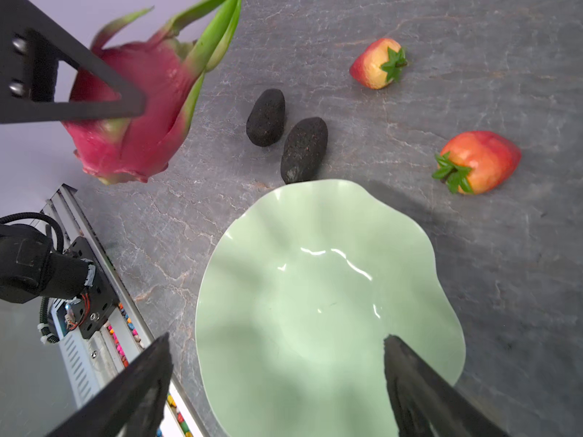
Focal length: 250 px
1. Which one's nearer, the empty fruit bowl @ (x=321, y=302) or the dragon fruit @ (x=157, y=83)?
dragon fruit
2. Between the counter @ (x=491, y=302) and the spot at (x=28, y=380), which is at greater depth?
spot at (x=28, y=380)
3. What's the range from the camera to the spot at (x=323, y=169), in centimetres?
33.4
